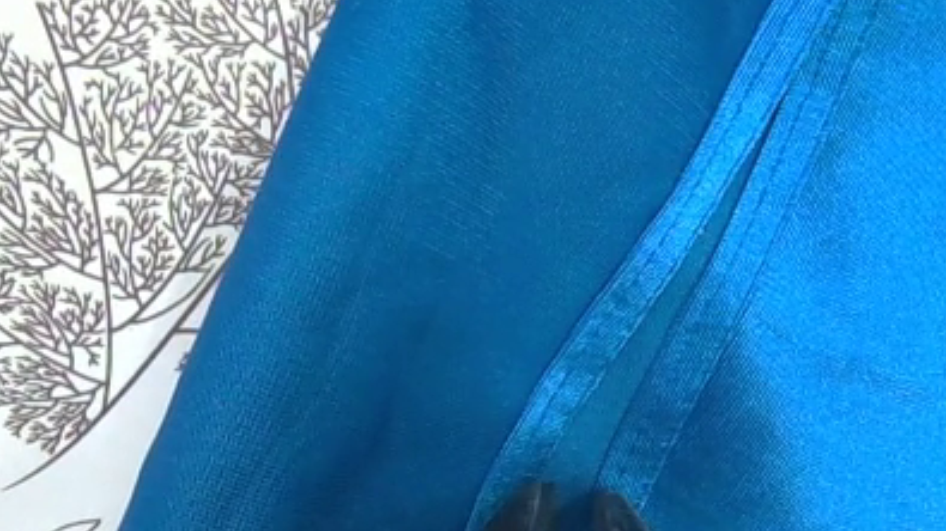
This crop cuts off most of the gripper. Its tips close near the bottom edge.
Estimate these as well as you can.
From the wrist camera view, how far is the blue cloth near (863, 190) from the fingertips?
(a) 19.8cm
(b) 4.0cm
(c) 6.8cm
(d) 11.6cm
(c)
